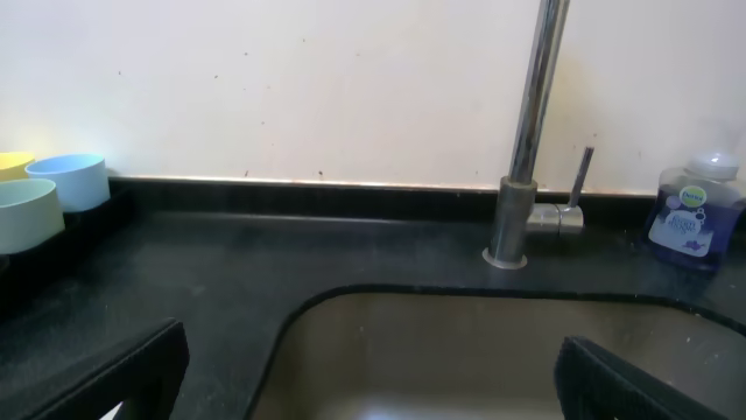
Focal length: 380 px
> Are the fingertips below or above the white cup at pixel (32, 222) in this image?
below
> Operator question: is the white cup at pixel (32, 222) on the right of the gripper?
no
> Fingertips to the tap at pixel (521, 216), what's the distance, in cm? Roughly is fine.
33 cm
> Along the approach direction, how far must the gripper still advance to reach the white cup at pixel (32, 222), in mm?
244 mm
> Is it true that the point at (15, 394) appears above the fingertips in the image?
no
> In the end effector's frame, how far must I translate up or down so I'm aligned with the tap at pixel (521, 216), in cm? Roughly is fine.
down 11 cm
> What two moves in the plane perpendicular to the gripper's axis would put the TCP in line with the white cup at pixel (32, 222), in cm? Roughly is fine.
left 33 cm, down 11 cm
